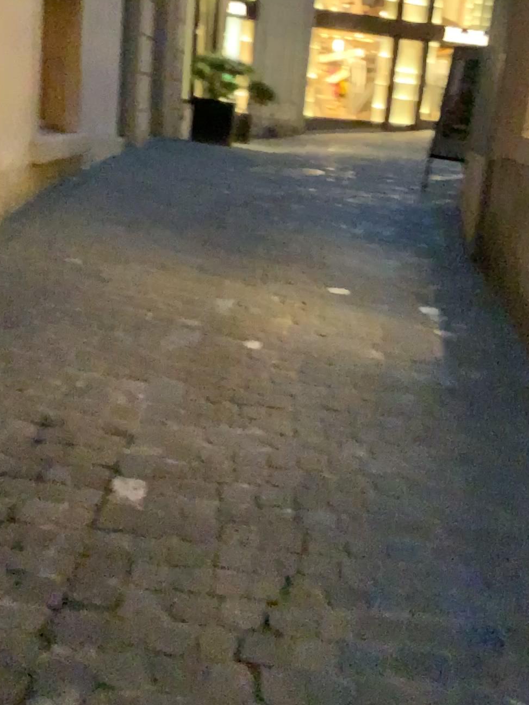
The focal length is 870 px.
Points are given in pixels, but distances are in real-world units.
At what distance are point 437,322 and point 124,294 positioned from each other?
4.75ft

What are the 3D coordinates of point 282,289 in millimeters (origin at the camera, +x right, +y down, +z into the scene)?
(91, -308, 4265)

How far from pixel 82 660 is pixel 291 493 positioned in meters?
0.83

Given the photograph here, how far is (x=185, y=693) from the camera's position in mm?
1797

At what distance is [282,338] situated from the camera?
367 centimetres

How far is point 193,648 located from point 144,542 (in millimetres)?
400

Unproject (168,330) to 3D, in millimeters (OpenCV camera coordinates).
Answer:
(-401, -92, 3659)

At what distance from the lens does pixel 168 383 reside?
317 centimetres

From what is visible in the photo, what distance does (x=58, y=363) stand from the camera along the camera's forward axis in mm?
3223

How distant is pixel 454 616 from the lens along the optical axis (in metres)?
2.05

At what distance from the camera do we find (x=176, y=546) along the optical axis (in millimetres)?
2254

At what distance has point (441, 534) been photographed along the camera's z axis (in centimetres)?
236

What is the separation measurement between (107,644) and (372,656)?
57cm

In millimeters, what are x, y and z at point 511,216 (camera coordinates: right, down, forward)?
(1177, -647, 4086)

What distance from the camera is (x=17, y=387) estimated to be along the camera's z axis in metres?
3.00

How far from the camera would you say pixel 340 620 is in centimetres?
203
